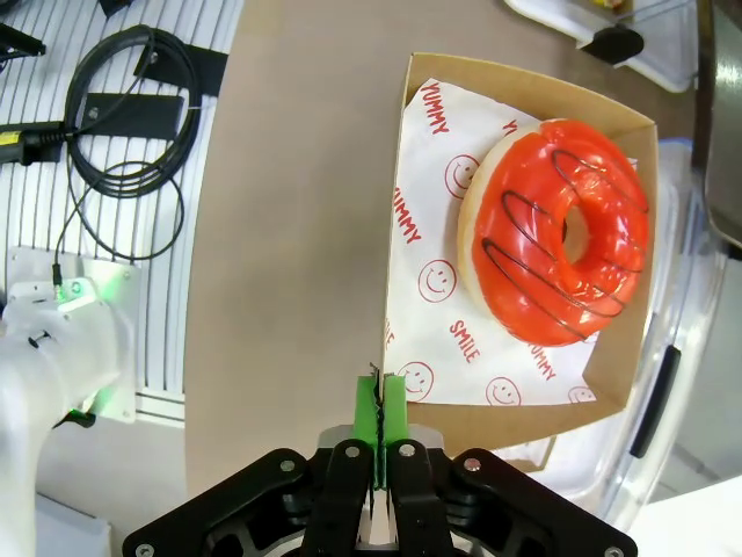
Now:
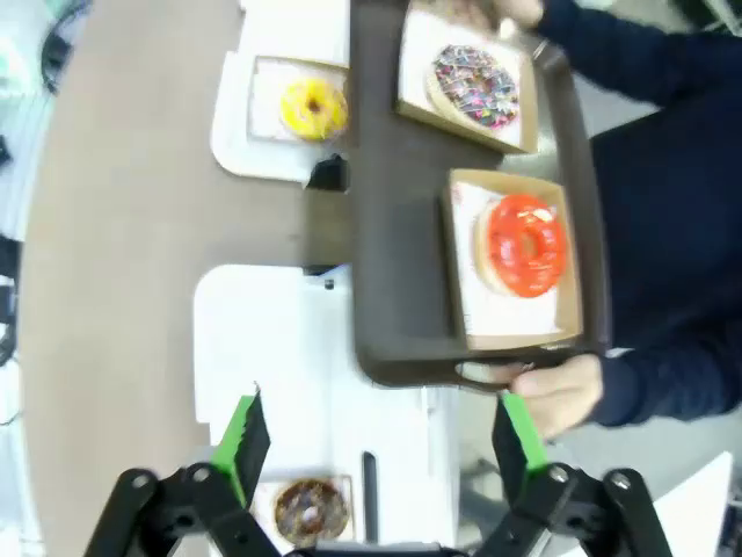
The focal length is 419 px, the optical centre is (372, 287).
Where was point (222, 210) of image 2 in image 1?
[495, 45]
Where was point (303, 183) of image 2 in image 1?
[579, 42]
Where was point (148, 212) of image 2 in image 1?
[410, 27]
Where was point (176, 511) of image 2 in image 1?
on the gripper
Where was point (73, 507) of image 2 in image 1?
[244, 367]
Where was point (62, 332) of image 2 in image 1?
[276, 147]
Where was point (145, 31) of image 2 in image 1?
out of view
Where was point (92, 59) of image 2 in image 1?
out of view
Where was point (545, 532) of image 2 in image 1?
on the gripper
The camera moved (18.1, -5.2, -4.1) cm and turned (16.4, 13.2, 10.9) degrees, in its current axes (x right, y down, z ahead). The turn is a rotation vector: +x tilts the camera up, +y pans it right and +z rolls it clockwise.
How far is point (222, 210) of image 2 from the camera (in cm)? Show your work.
Same point in image 1: (495, 45)
Lens distortion: too large to triangulate
Depth by eye ≈ 49.2 cm
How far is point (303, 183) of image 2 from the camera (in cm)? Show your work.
Same point in image 1: (579, 42)
Lens distortion: too large to triangulate
Depth by eye ≈ 52.1 cm
